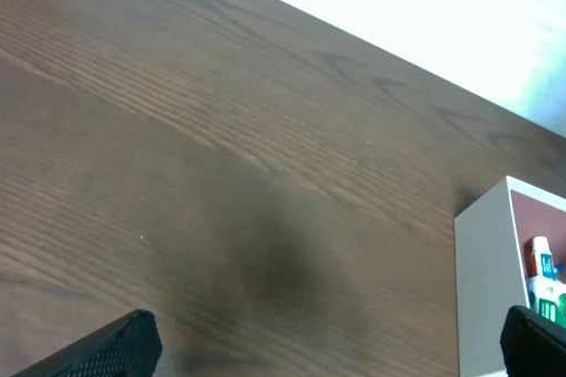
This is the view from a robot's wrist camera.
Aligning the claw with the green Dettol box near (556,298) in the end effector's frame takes 24 centimeters right and 18 centimeters down.
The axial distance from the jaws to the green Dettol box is 22 centimeters.
